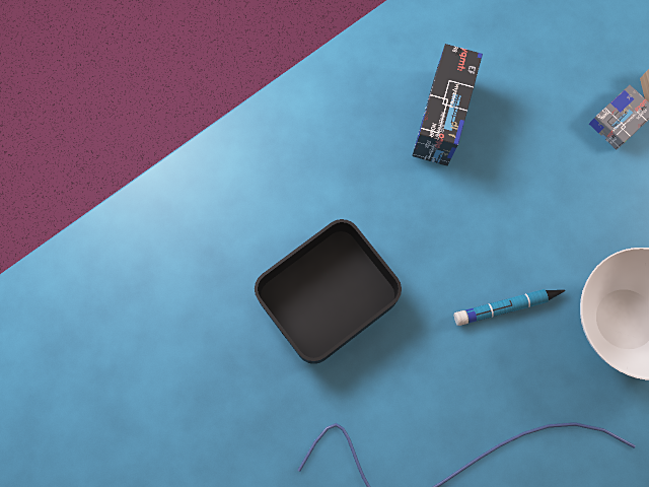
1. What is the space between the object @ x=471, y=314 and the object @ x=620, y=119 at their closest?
around 7 inches
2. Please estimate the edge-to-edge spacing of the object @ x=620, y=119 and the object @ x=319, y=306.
around 12 inches
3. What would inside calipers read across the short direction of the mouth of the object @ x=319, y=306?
around 4 inches
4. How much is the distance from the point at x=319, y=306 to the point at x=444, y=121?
around 10 inches
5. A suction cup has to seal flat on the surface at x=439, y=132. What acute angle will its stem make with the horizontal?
around 89°
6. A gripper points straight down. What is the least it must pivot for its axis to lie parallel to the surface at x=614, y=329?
around 90°
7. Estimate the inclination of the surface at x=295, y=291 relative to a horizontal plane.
around 0°
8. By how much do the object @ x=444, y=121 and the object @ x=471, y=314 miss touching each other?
around 6 inches
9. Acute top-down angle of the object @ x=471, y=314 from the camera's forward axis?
around 75°
